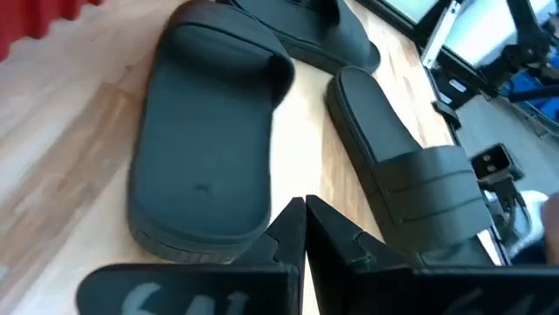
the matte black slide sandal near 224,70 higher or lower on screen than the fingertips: Higher
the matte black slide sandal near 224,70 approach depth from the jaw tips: 13.0 cm
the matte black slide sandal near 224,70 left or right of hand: Left
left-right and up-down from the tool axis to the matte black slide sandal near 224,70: Left by 5.5 cm, up by 4.6 cm
